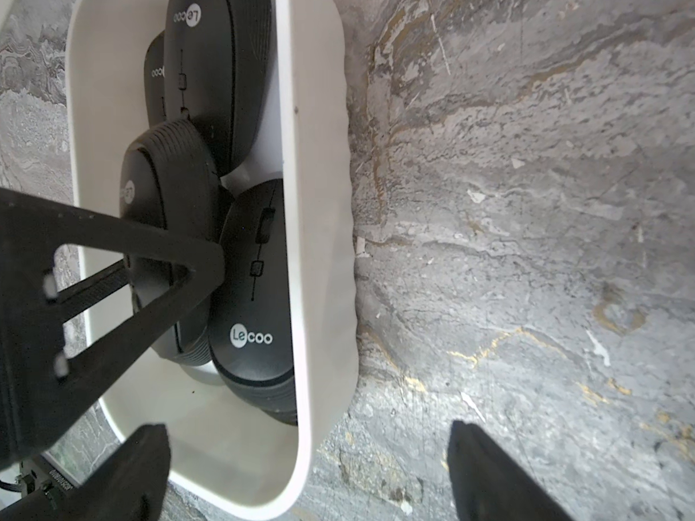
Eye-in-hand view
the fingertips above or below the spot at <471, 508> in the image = above
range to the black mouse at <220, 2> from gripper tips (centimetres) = 15.7
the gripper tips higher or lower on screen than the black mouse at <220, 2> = lower
